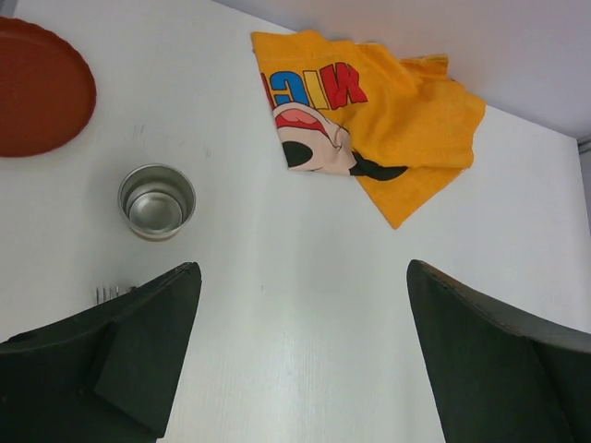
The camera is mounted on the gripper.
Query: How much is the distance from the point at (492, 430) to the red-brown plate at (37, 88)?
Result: 54.5 cm
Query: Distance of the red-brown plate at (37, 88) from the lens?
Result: 43.1 cm
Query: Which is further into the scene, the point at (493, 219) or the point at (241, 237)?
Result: The point at (493, 219)
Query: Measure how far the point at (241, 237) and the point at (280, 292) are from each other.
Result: 9.1 cm
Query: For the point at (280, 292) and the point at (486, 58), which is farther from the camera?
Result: The point at (486, 58)
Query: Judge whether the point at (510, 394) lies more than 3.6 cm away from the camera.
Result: Yes
